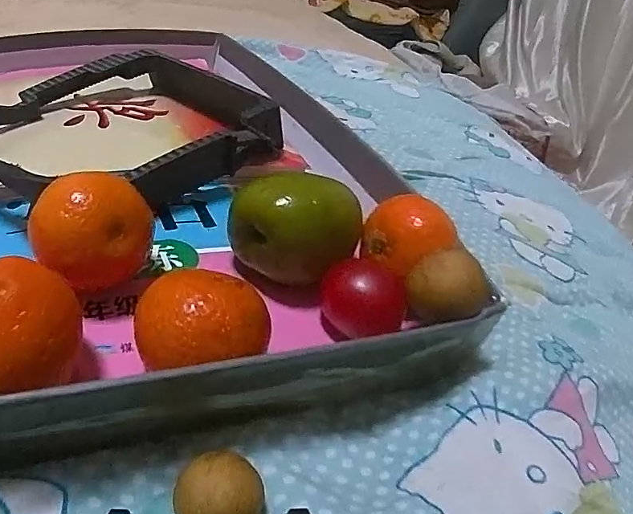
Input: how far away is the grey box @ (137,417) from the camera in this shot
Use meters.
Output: Around 0.107 m.
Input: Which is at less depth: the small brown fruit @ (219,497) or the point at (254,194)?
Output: Closer: the small brown fruit @ (219,497)
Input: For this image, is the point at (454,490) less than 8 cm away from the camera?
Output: no
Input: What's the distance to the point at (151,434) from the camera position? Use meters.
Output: About 0.116 m.
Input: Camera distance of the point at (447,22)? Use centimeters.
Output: Somewhere near 163.6 cm.
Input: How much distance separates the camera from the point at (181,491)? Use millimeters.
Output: Roughly 104 mm from the viewpoint.
